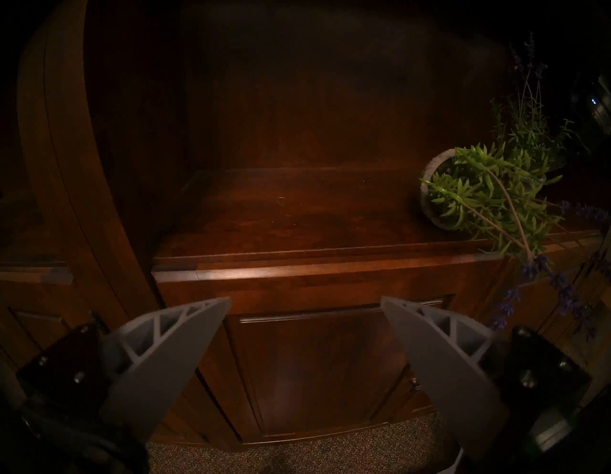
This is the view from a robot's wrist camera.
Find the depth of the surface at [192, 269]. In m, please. 0.217 m.
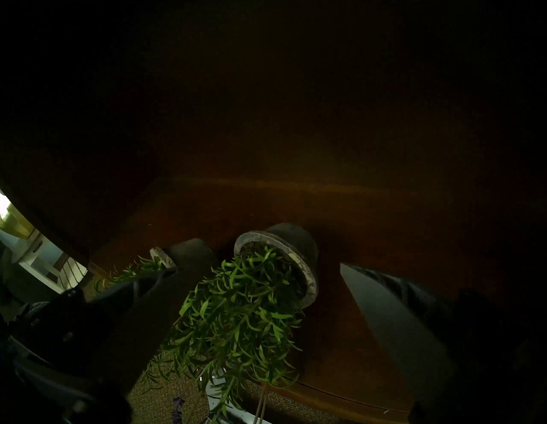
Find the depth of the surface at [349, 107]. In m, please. 0.249 m.
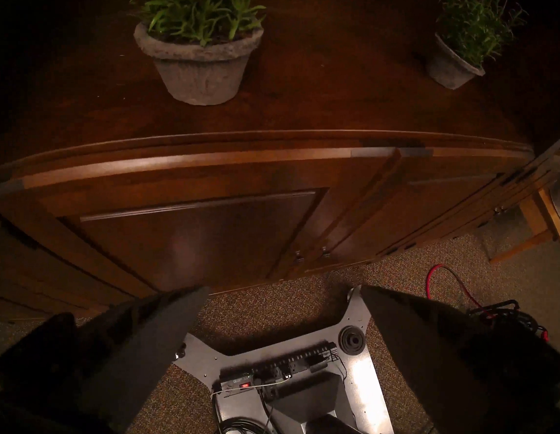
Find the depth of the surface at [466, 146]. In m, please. 0.287 m.
